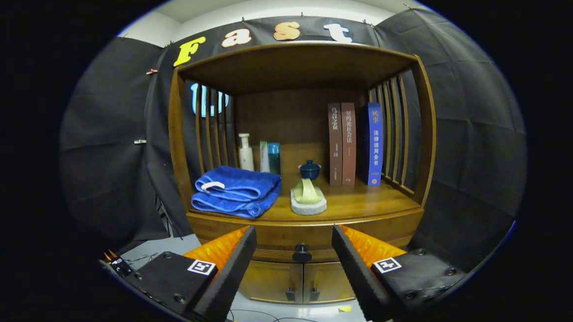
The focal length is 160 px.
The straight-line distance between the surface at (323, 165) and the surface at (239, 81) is forty-five centimetres.
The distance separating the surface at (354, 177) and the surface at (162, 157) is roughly one hundred twenty-nine centimetres.
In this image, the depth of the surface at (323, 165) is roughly sixty-one centimetres.
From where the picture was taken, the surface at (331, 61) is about twenty-nine centimetres away.
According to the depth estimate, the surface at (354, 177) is forty-four centimetres from the camera.
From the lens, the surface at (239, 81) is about forty-one centimetres away.
